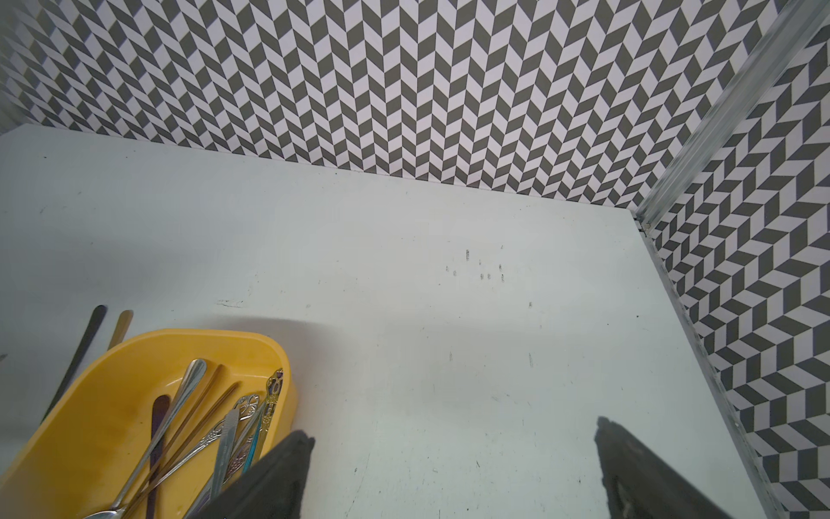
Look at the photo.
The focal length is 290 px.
- Where's the storage box near x=134, y=346 relative to the claw, left or right?
- Going by the photo, left.
- What forward distance along the gripper's axis separates the fingertips from the storage box near x=134, y=346?
- Approx. 5.5 inches.
